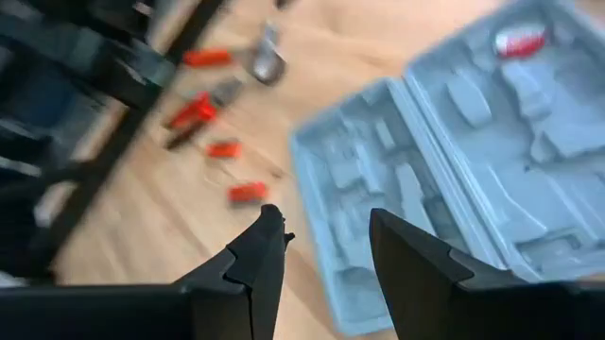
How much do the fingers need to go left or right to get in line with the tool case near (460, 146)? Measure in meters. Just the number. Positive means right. 0.121
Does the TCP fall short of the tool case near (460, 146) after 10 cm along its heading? yes
